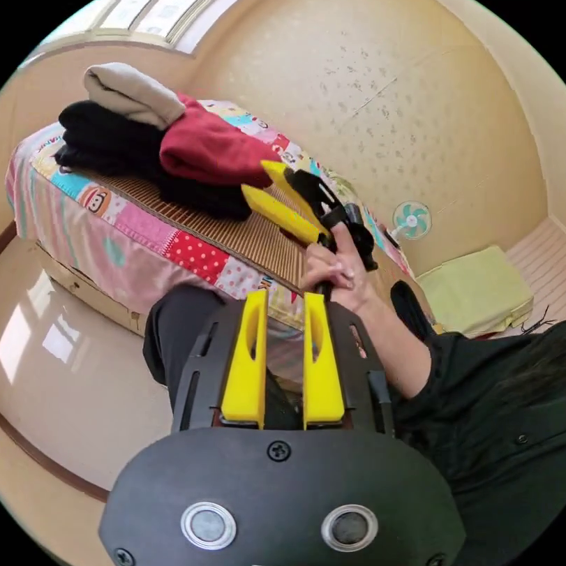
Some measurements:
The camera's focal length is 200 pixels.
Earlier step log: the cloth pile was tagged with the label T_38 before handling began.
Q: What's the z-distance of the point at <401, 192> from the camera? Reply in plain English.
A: 1.694 m or so.
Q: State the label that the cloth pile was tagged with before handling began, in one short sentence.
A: The cloth pile was tagged with the label T_38.
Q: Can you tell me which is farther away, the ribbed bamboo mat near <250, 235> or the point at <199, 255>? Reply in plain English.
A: The ribbed bamboo mat near <250, 235> lies farther out.
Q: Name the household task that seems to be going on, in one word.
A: Laundry
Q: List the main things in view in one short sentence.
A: There are piled clothes or fabrics, a bed with a patterned sheet and a slatted mat, a small fan, a light green folded item, a person, and grippers with yellow fingers.
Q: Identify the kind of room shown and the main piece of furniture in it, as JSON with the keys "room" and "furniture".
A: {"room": "bedroom", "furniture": "bed"}
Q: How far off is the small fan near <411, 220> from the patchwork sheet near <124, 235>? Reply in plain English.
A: Straight line: 2.047 m.
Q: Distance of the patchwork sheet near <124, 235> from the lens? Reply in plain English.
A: Looks like 0.294 m.
